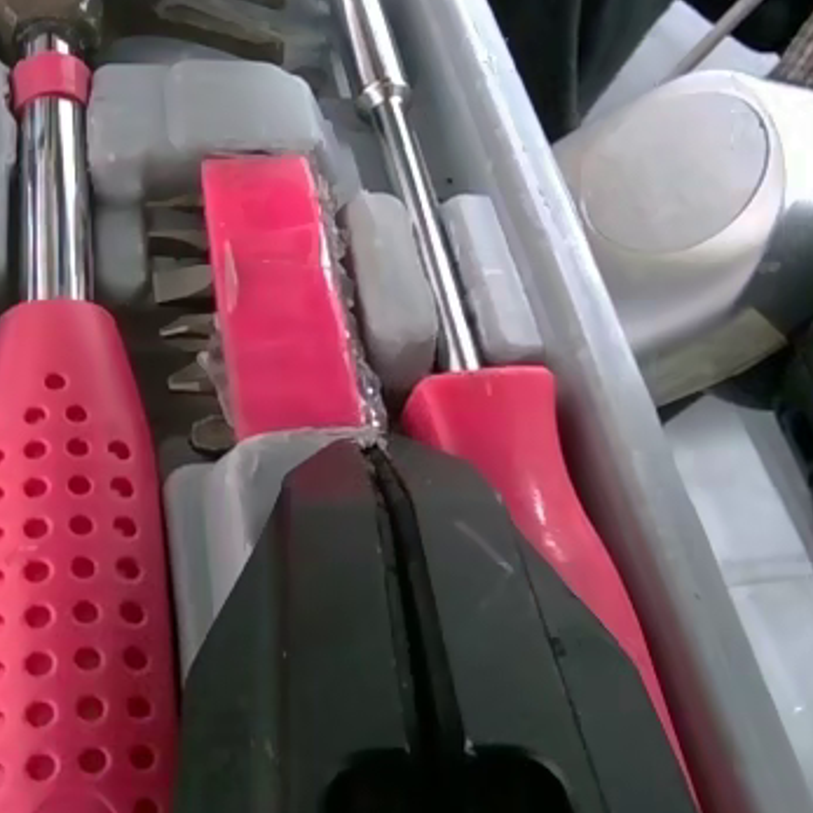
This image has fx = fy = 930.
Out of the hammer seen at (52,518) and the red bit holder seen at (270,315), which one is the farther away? The red bit holder.
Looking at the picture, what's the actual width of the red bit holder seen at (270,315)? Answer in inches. Around 0.6 in.
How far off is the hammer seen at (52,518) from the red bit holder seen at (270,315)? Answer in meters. Around 0.037 m.
